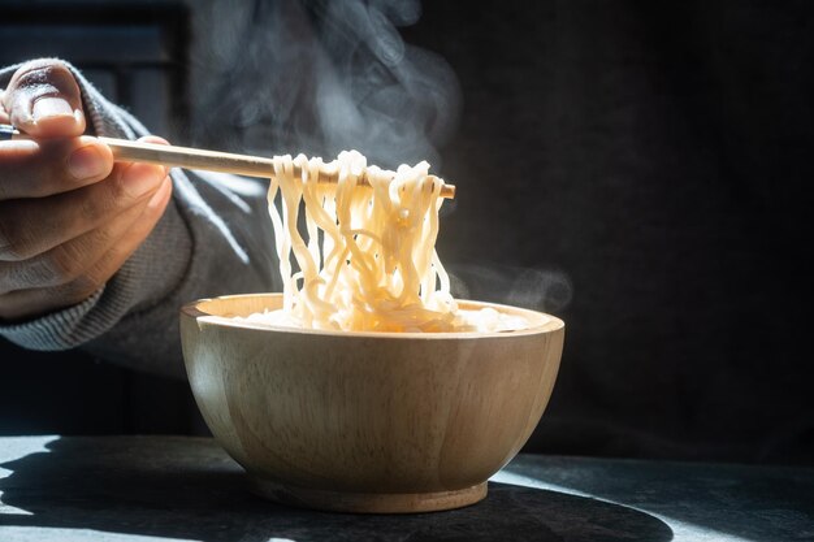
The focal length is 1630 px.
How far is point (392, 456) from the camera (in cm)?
52.4
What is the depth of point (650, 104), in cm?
80.4
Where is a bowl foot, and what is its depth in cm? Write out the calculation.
Location: (367, 498)
Opposite edges: (252, 490), (481, 498)
Apparent size = √((481 - 252)² + (498 - 490)²) = 229 px
Actual size ≈ 7.6 cm
Distance from the camera = focal length · actual size / apparent size = 1630 · 7.6 / 229 = 54.1 cm
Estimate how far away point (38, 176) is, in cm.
57.2
